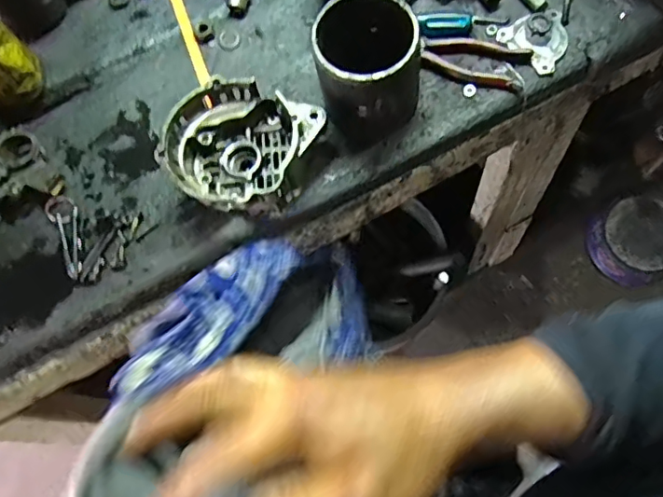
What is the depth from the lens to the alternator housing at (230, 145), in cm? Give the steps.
Opposite edges: (163, 124), (303, 181)
Physical size parallel to the image plane ≈ 16.4 cm
Apparent size = √((303 − 163)² + (181 − 124)²) = 151 px
Focal length ≈ 550 px
Depth = focal length × physical size / apparent size = 550 × 16.4 / 151 = 59.7 cm
